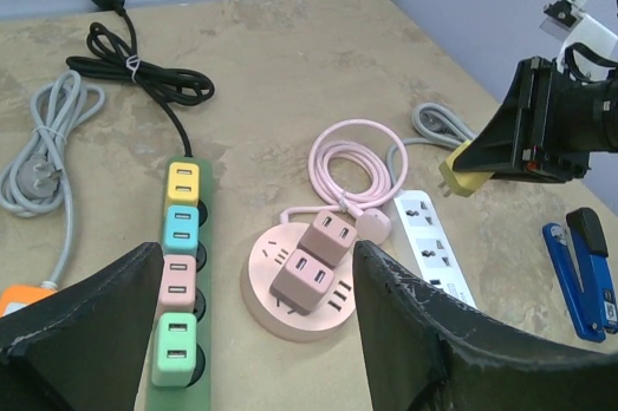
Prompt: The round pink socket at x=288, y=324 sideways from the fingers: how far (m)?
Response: From here, 0.014 m to the right.

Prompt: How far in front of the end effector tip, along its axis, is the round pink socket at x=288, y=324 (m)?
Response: 0.085 m from the fingertips.

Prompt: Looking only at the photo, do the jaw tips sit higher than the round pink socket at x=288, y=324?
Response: Yes.

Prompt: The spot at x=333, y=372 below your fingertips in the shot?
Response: Yes.

